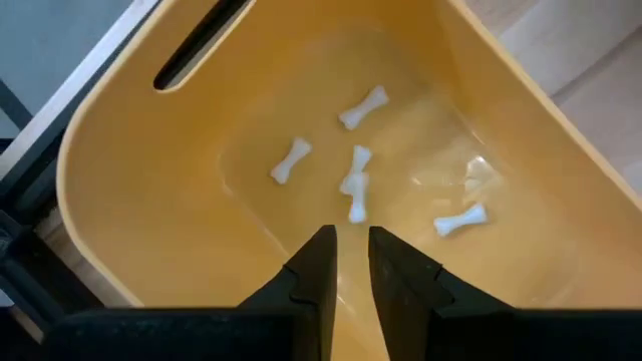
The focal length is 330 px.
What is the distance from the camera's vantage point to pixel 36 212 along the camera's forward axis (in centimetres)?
18.1

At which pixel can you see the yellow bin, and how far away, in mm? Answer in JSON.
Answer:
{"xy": [131, 217], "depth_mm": 119}

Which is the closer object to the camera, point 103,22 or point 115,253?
point 115,253

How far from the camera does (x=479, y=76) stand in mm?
126

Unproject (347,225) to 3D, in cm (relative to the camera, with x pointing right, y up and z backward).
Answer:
(1.2, -2.1, -16.8)

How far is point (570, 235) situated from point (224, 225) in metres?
0.171

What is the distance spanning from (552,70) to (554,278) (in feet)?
0.334

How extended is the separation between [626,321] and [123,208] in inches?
5.29

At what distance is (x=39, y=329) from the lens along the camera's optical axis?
0.640ft

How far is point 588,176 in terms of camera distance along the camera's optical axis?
0.118m

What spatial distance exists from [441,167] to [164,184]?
128 mm

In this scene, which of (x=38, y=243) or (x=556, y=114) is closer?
(x=556, y=114)

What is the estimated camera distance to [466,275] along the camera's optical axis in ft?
0.543

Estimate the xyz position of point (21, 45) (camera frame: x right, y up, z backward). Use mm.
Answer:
(-997, 455, -1064)

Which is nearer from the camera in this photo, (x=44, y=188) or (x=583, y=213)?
(x=583, y=213)

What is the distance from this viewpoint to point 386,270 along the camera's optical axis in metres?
0.084

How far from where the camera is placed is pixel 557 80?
152 mm

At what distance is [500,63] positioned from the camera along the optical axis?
10.9cm
